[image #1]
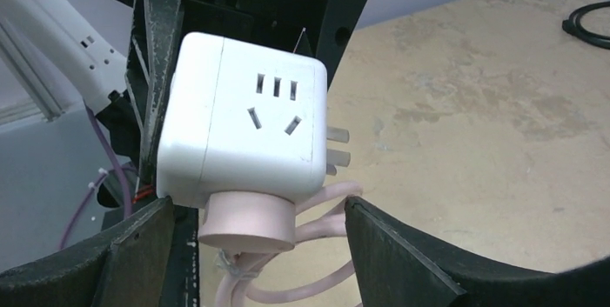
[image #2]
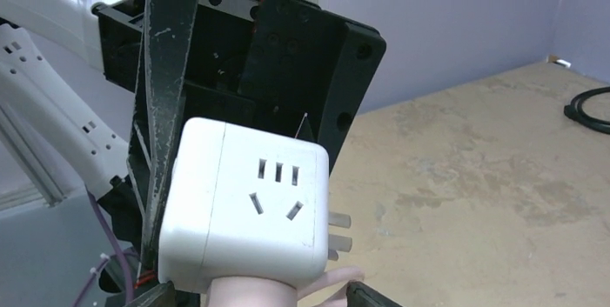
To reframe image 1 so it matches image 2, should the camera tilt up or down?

up

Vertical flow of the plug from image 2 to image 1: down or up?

up

